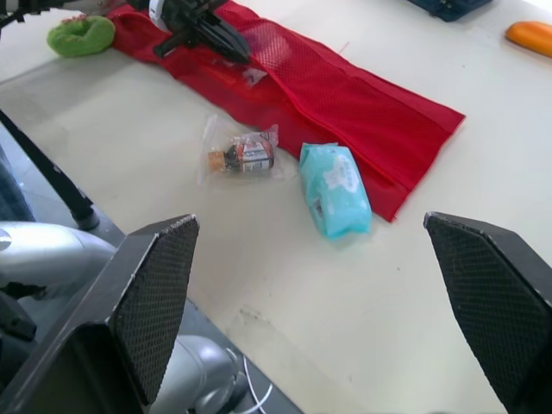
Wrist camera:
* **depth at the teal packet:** 0.285 metres
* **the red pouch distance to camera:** 0.388 metres
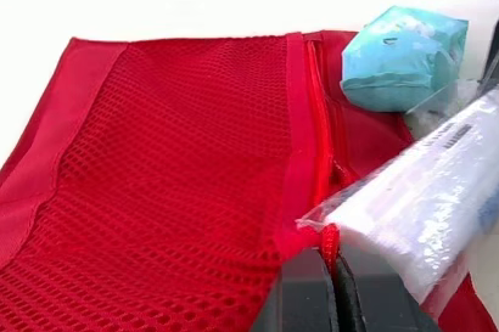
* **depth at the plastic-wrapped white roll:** 0.105 metres
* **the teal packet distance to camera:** 0.202 metres
